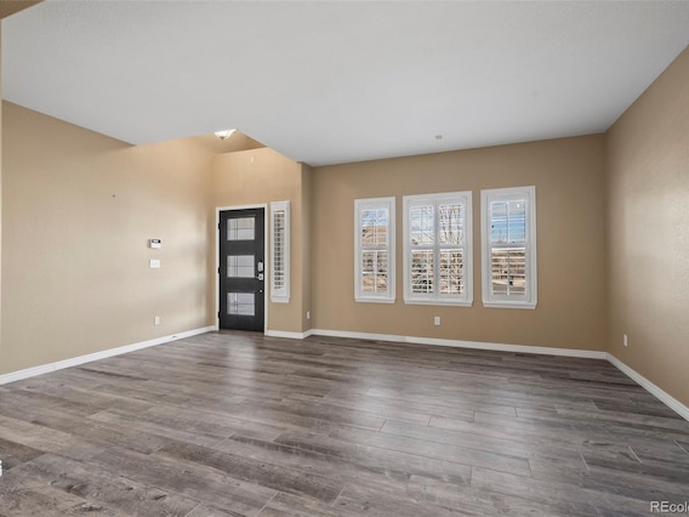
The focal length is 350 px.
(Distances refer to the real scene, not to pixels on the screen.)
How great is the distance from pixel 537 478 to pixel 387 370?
216 cm

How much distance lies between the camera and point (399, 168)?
18.7ft

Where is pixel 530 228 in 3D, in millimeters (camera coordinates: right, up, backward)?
(2589, 413, -4950)

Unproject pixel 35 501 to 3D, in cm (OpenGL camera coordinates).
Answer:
(-161, -127, -183)

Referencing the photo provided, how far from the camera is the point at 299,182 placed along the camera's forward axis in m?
5.91

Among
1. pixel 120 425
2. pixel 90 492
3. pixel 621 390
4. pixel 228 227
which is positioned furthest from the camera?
pixel 228 227

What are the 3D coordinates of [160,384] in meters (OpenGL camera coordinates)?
(-1.90, -1.30, -3.63)

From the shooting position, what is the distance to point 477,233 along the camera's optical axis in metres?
5.19

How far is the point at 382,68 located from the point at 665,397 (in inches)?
150

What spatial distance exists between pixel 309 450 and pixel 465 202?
4.15 metres

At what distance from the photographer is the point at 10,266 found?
372 centimetres

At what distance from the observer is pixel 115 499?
6.07 ft

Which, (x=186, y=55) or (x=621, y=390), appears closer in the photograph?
(x=186, y=55)

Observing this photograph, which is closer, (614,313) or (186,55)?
(186,55)

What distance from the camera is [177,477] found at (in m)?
2.04

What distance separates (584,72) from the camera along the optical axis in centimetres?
319

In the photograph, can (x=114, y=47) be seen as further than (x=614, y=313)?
No

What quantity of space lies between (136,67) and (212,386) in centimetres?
304

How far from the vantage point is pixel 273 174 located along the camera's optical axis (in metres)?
6.15

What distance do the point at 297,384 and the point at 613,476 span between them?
258 centimetres

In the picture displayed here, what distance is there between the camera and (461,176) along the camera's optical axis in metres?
5.31

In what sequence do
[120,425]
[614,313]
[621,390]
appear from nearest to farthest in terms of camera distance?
[120,425] → [621,390] → [614,313]

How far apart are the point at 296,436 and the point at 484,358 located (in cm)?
300
